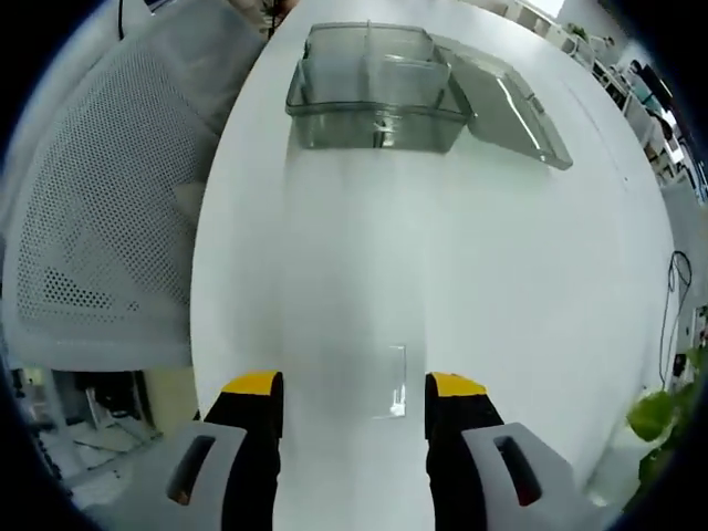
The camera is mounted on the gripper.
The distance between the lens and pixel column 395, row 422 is 121 mm.
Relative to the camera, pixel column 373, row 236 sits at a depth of 141 mm.
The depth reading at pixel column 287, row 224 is 143 mm.
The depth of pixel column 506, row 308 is 132 mm.
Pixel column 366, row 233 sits 142 mm from the camera.
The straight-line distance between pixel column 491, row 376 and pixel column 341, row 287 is 117 mm.
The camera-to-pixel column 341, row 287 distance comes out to 136 mm.
